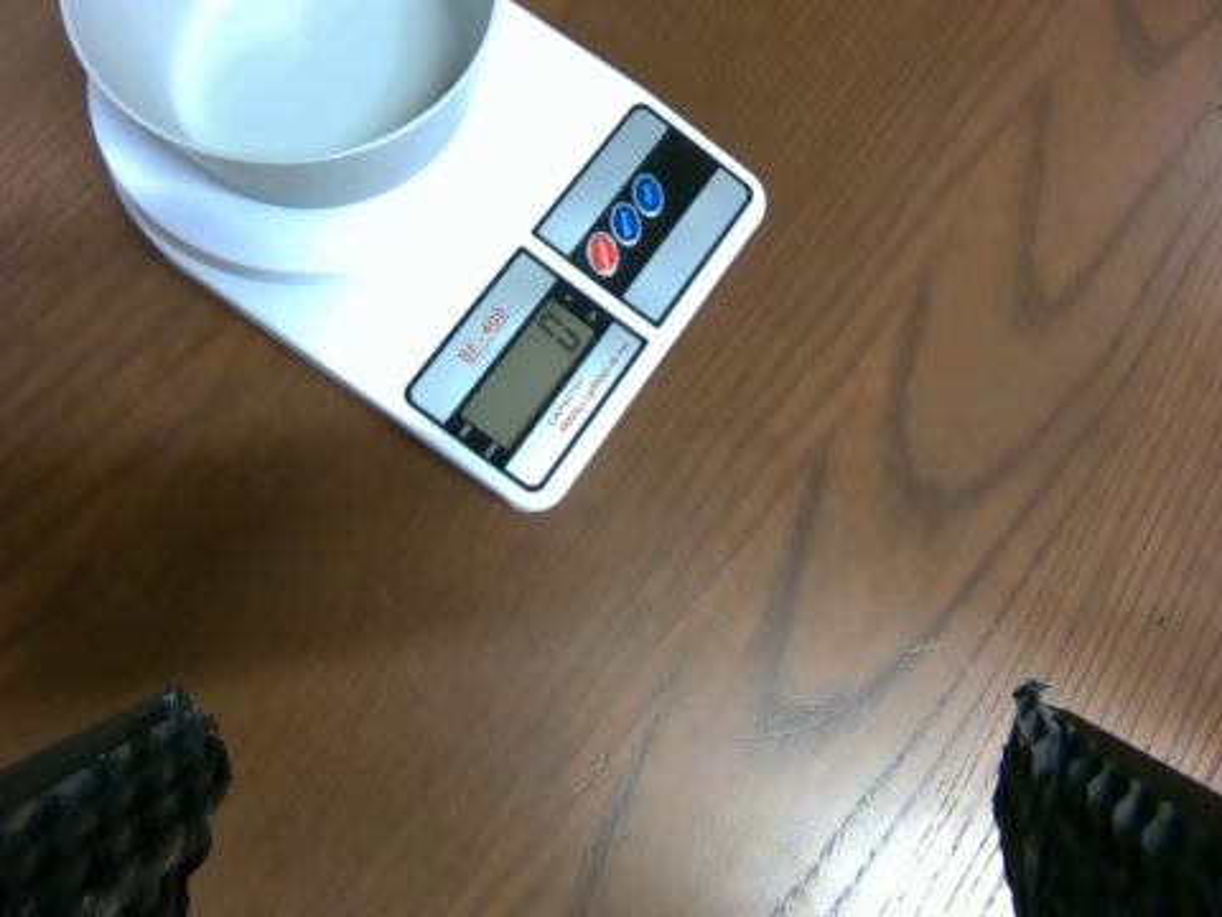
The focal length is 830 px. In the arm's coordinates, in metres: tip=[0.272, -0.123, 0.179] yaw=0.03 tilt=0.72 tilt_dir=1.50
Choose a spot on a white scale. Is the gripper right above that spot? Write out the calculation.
White scale: pixel (490, 294)
Where the gripper would land: (565, 703)
Error right in the image ≈ -0.030 m
Error up in the image ≈ 0.134 m
Image right, in the arm's axes = (cos(yaw), sin(yaw)) = (cos(0.03), sin(0.03)) = (1.000, 0.030)
Image up, in the arm's axes = (-sin(yaw), cos(yaw)) = (-0.030, 1.000)
Move = error right · image right + error up · image up = -0.030 · (1.000, 0.030) + 0.134 · (-0.030, 1.000) = (-0.034, 0.133) m
New position = tip + move = (0.272, -0.123) + (-0.034, 0.133) = (0.238, 0.010) m
Distance to move = √((-0.034)² + 0.133²) = 0.137 m
Lined up (within 0.02 m)? 0.137 ≥ 0.02, so no
